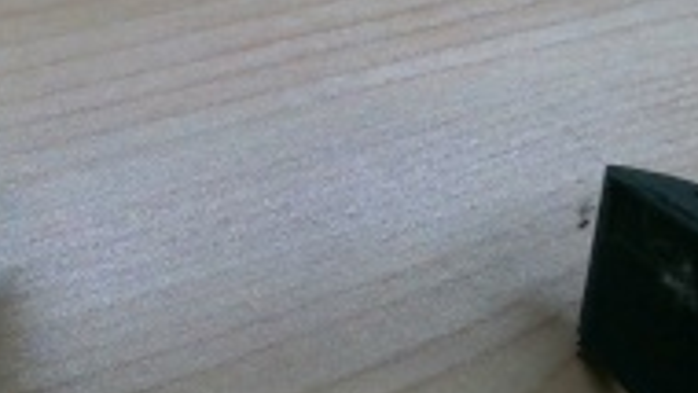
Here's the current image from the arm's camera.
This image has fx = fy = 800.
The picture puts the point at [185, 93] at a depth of 11.7 cm.
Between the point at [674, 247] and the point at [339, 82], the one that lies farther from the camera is the point at [339, 82].
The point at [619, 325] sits 9.3 cm from the camera.
